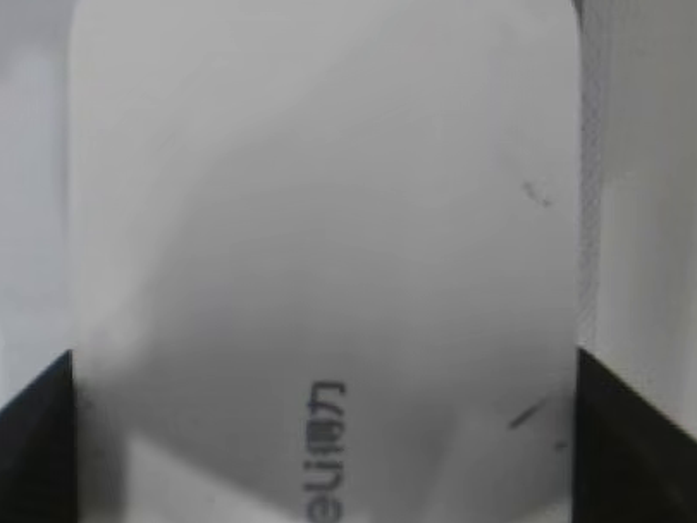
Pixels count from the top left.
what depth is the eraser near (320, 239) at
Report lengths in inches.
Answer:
about 3.9 inches
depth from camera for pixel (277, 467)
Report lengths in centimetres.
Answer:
about 10.2 centimetres
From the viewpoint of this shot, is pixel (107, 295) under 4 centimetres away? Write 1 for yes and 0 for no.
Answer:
0
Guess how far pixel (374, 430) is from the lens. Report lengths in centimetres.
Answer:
about 10.1 centimetres
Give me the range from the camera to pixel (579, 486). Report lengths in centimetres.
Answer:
about 10.2 centimetres
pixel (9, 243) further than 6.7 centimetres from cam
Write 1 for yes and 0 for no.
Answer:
1
